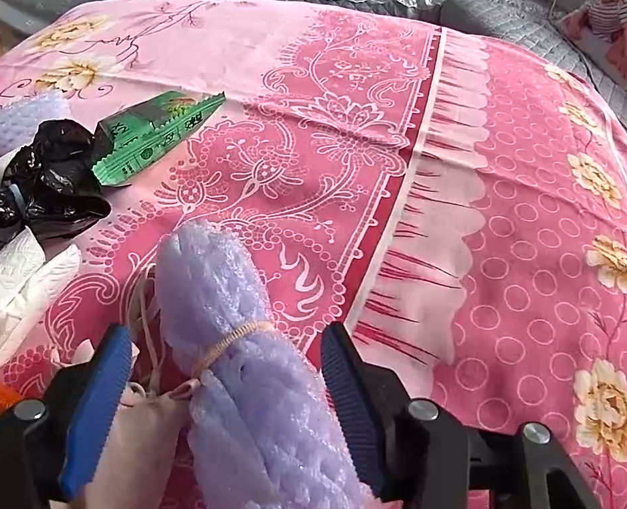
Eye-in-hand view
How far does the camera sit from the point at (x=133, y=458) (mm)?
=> About 113 millimetres
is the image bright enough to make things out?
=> Yes, it's well lit and the main items are easy to see.
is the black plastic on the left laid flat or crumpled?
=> crumpled up
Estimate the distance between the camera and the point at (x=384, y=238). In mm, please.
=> About 209 millimetres
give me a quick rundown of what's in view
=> A gripper with two black jaws is over a bed or similar surface covered in a pink floral-patterned cloth. Between the jaws is a roll of purple foam-like netting with a band around it. Off to the left are a green wrapper, some crumpled black plastic and some white tissue-like material.
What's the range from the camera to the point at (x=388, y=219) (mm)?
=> About 218 millimetres
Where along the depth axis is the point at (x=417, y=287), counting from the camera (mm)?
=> About 191 millimetres
